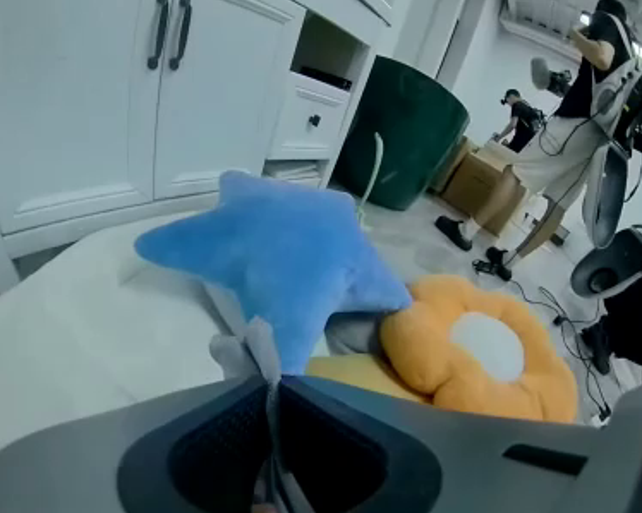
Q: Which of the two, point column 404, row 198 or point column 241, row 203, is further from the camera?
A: Point column 404, row 198.
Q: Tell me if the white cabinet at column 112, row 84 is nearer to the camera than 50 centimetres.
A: Yes.
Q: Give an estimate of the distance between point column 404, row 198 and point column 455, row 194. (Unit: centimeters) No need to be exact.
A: Approximately 94 centimetres.
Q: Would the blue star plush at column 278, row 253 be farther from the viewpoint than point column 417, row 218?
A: No.
